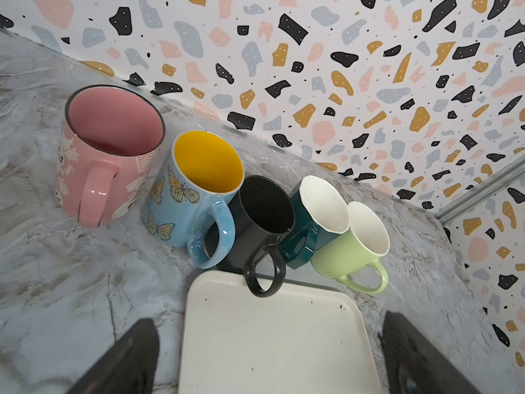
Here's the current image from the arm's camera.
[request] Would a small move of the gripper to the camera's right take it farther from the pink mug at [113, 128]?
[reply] yes
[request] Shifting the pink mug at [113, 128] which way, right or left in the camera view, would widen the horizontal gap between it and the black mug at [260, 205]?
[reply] left
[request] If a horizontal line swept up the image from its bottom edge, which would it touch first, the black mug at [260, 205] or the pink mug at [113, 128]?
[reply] the black mug
